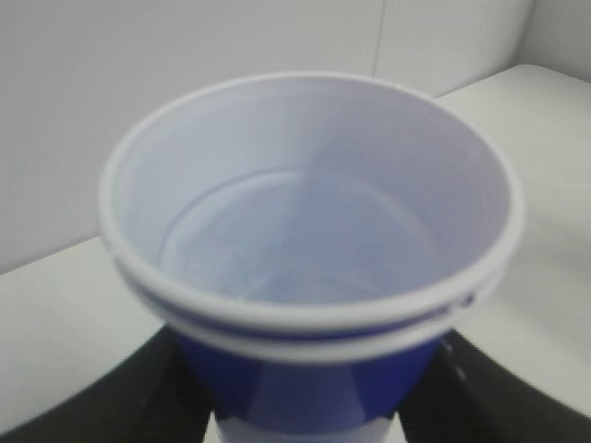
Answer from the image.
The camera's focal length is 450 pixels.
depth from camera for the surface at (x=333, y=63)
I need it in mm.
396 mm.
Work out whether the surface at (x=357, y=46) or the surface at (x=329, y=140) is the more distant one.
The surface at (x=357, y=46).
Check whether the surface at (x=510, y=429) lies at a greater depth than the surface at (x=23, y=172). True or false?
False.
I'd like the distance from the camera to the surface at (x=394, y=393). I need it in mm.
88 mm.
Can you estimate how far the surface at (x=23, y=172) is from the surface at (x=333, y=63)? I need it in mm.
254 mm.
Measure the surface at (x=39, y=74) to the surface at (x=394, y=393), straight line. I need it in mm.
242 mm.
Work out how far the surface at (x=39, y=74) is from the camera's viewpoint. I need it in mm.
242 mm.
